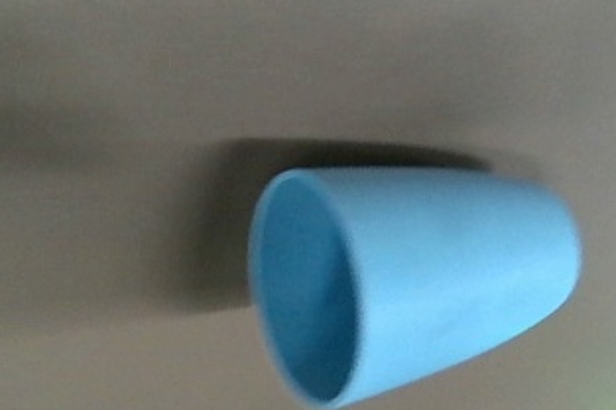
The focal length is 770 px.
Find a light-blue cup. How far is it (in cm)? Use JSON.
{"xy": [390, 274], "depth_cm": 22.3}
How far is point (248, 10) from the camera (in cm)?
22.6
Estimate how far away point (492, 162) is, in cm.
31.1
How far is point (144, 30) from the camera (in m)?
0.216
